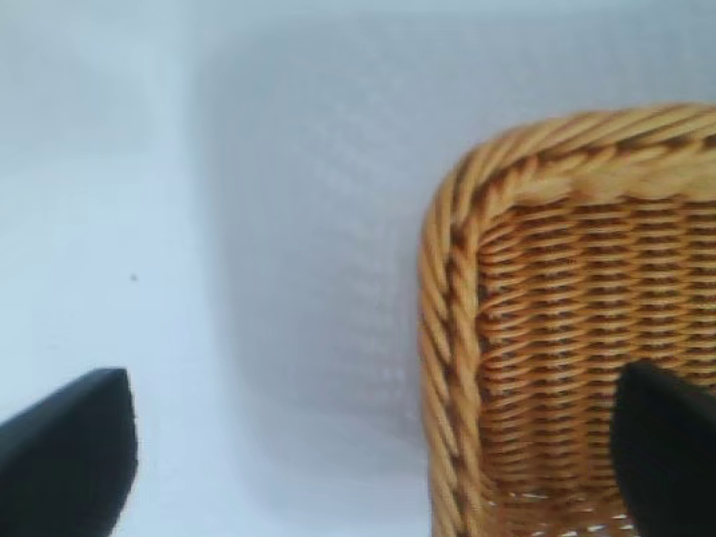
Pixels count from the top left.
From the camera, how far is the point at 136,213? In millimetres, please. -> 249mm
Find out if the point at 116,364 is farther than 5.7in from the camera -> yep
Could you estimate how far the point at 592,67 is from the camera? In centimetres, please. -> 26.2cm
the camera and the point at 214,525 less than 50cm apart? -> yep
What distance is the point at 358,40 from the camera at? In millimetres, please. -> 248mm
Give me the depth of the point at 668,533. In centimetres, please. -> 10.4cm
